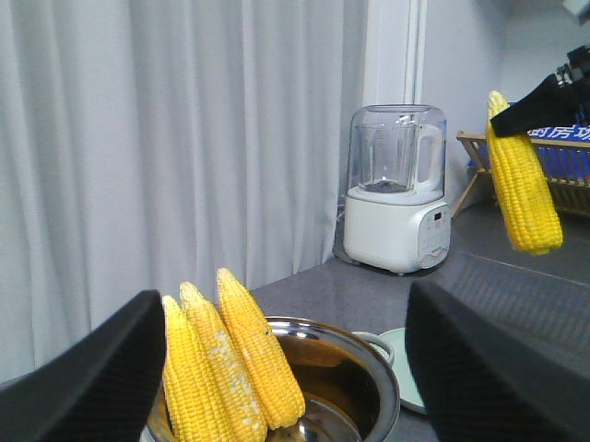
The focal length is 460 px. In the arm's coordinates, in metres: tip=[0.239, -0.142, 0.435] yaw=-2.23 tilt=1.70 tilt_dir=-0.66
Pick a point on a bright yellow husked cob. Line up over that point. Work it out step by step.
Bright yellow husked cob: pixel (238, 395)
Where the gripper would land: below the picture
Gap right in the picture ≈ -0.035 m
Gap up in the picture ≈ 0.282 m
Picture right, in the arm's axes = (cos(yaw), sin(yaw)) = (cos(-2.23), sin(-2.23)) = (-0.612, -0.790)
Picture up, in the arm's axes = (-sin(yaw), cos(yaw)) = (0.790, -0.612)
Move = gap right × picture right + gap up × picture up = -0.035 × (-0.612, -0.790) + 0.282 × (0.790, -0.612) = (0.244, -0.145) m
Target = tip + move = (0.239, -0.142) + (0.244, -0.145) = (0.483, -0.287) m
Distance to move = √(0.244² + (-0.145)²) = 0.284 m
Already lined up (within 0.02 m)? 0.284 ≥ 0.02, so no
